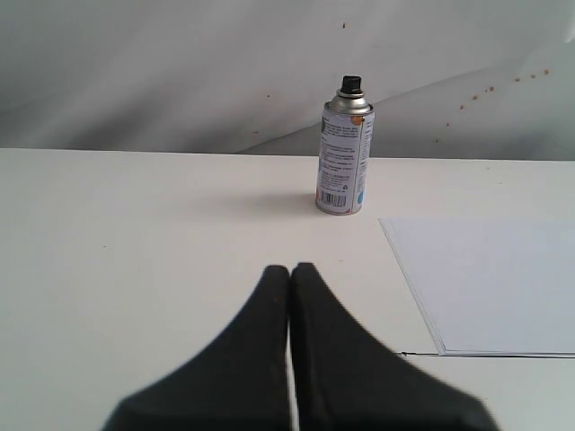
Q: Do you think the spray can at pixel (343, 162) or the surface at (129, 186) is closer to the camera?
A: Between the spray can at pixel (343, 162) and the surface at (129, 186), the one closer to the camera is the spray can at pixel (343, 162).
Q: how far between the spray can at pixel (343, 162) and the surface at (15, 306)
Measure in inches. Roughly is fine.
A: The actual distance between the spray can at pixel (343, 162) and the surface at (15, 306) is close to 14 in.
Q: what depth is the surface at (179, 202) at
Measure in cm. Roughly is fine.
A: From where the picture was taken, the surface at (179, 202) is about 57 cm away.
